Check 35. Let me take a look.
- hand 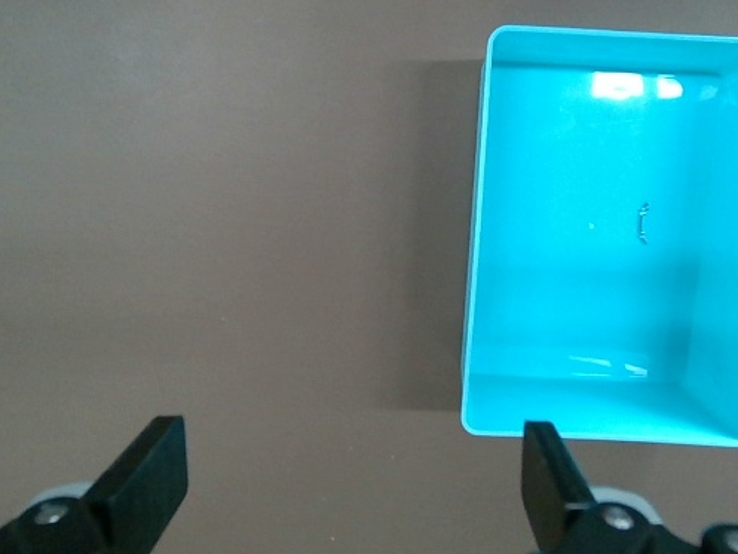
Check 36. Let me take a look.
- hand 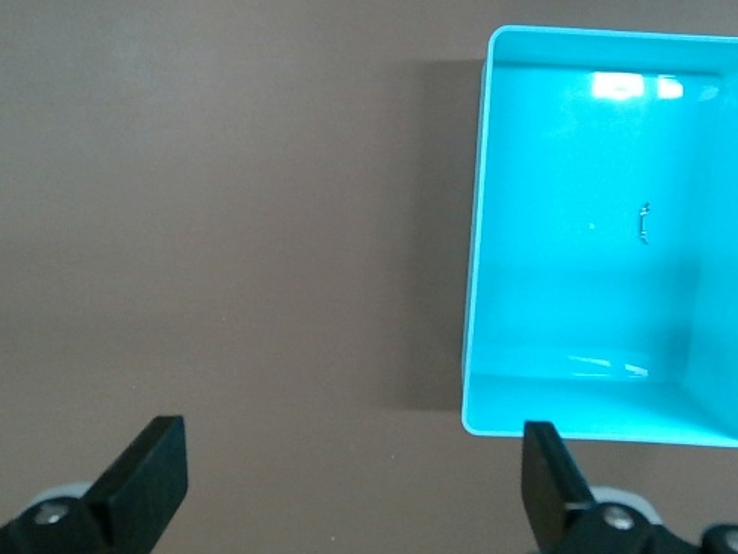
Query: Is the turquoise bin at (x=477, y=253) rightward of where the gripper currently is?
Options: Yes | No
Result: Yes
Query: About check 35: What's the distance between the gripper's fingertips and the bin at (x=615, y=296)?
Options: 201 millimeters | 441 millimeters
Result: 441 millimeters
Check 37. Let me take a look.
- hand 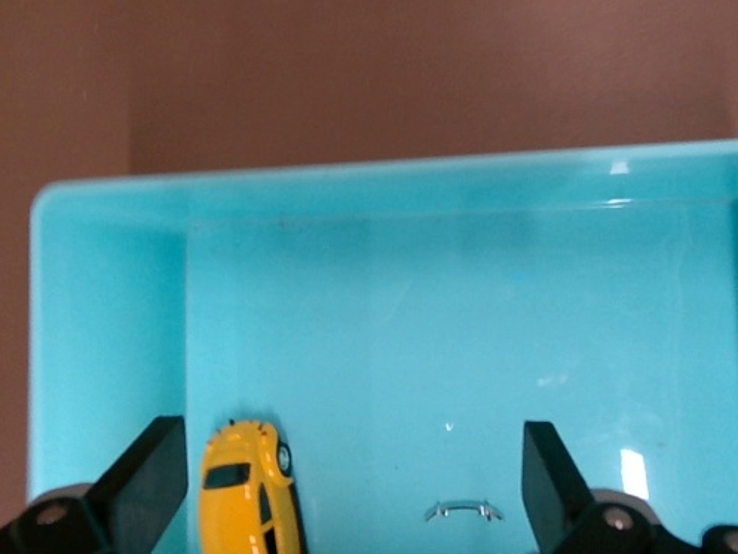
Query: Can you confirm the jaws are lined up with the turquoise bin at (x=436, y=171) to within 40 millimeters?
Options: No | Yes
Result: No
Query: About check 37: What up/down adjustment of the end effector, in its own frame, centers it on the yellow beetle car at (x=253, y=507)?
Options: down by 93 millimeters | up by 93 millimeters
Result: down by 93 millimeters
